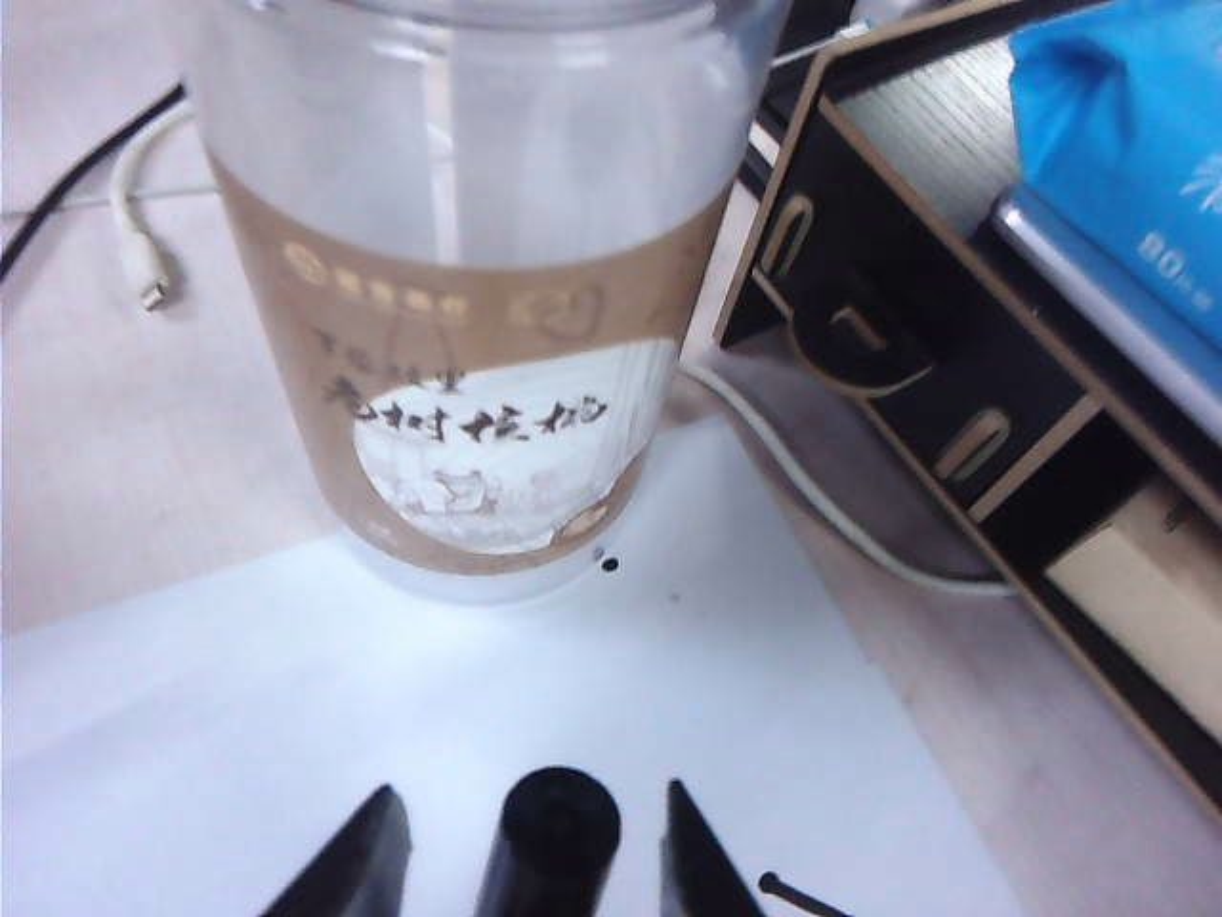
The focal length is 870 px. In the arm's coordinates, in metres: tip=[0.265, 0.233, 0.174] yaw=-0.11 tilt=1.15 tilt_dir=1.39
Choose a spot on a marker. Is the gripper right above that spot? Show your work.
Marker: at (550, 841)
Going straight down, the gripper lands at: (533, 815)
Gap right in the picture ~ 0.002 m
Gap up in the picture ~ -0.003 m
Picture right, in the arm's axes = (cos(yaw), sin(yaw)) = (cos(-0.11), sin(-0.11)) = (0.994, -0.110)
Picture up, in the arm's axes = (-sin(yaw), cos(yaw)) = (0.110, 0.994)
Move = gap right * picture right + gap up * picture up = 0.002 * (0.994, -0.110) + (-0.003) * (0.110, 0.994) = (0.002, -0.003) m
Target = tip + move = (0.265, 0.233) + (0.002, -0.003) = (0.267, 0.230) m
Distance to move = sqrt(0.002**2 + (-0.003)**2) = 0.004 m
Lined up (within 0.02 m)? 0.004 < 0.02, so yes
